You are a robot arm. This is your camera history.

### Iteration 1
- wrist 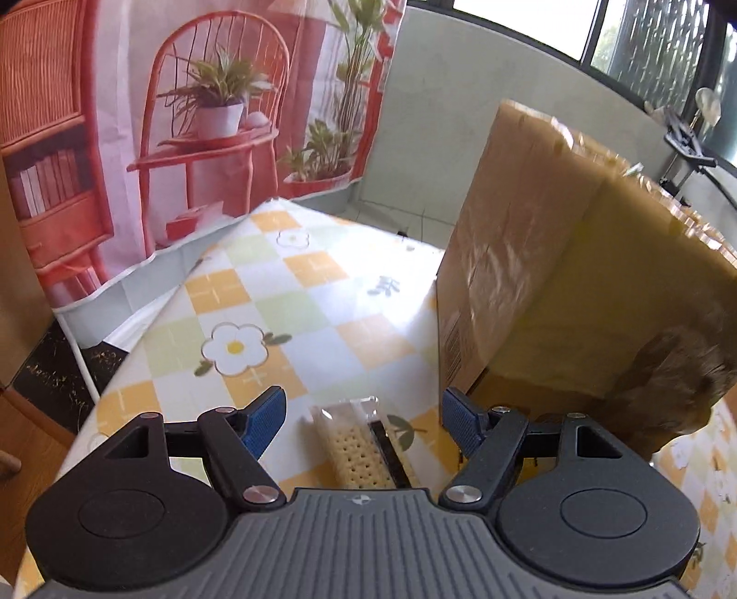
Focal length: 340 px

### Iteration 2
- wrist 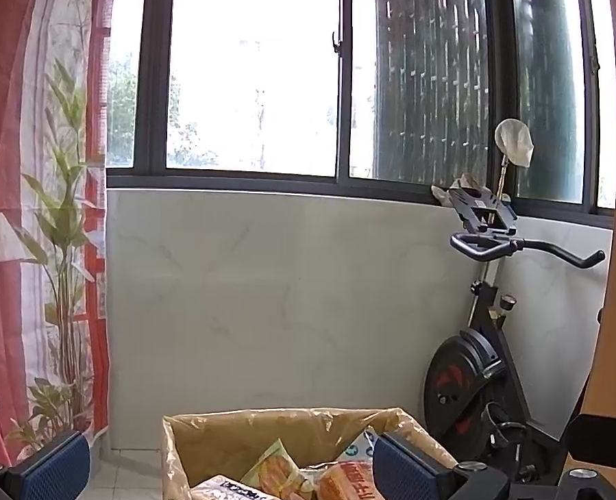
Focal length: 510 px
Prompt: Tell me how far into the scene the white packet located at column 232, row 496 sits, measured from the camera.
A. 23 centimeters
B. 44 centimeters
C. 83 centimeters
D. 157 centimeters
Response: B. 44 centimeters

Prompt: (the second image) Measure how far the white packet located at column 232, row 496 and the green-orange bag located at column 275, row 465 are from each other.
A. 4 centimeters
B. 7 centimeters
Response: B. 7 centimeters

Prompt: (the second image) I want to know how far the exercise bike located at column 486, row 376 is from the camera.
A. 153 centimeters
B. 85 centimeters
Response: A. 153 centimeters

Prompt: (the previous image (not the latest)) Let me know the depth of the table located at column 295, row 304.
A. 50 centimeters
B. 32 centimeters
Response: B. 32 centimeters

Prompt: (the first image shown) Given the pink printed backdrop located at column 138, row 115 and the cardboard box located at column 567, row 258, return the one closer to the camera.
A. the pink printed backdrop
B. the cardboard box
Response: B. the cardboard box

